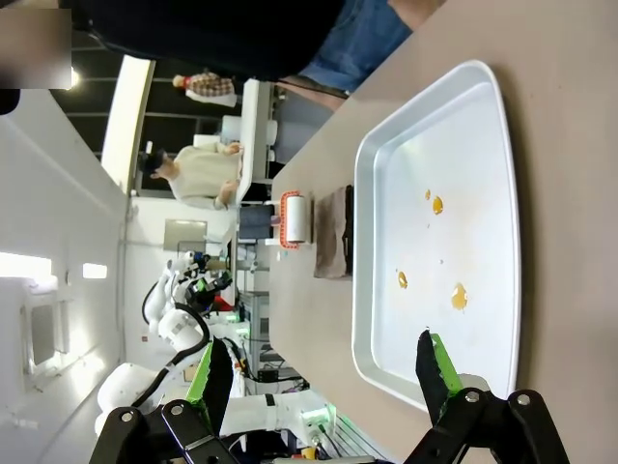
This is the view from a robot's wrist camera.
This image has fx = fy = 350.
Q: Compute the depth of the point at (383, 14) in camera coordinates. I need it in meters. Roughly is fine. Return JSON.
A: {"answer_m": 0.52}
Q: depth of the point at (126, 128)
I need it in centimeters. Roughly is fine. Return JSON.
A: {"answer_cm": 488}
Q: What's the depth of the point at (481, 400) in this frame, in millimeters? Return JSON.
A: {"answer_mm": 86}
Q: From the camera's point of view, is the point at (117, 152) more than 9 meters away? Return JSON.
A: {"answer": false}
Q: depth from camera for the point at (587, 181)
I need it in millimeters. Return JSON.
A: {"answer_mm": 202}
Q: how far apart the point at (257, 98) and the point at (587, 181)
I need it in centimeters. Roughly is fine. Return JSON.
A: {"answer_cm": 206}
